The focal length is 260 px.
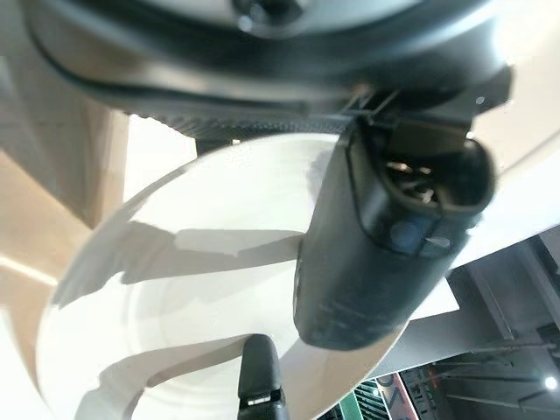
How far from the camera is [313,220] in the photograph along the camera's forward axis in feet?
0.251

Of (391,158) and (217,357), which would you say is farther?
(217,357)

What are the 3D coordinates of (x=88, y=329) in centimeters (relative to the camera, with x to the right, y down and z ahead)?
(-5.9, 3.2, 7.8)

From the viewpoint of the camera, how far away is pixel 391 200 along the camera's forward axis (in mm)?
49

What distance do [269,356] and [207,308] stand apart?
3.5 centimetres

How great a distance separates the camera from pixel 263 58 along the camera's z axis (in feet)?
0.147

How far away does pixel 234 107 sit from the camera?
0.050 metres

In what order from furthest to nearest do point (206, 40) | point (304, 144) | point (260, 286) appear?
point (260, 286), point (304, 144), point (206, 40)

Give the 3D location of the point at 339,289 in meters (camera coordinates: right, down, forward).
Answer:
(0.013, 0.018, 0.069)

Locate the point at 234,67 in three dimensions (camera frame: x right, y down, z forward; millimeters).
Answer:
(-10, -26, 45)

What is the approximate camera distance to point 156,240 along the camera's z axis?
75 mm

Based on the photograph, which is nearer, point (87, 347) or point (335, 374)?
point (87, 347)

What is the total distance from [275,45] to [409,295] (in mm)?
58

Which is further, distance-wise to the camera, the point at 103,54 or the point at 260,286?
the point at 260,286

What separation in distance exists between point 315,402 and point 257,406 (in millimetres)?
57

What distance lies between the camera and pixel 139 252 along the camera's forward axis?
2.95 inches

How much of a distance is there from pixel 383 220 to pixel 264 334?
0.330 ft

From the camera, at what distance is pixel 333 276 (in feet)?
0.226

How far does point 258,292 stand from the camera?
0.389 ft

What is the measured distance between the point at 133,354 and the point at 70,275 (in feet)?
0.168

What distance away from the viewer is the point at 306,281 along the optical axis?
0.082 metres

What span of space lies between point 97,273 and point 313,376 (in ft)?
0.399

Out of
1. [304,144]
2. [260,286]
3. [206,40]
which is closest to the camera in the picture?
[206,40]
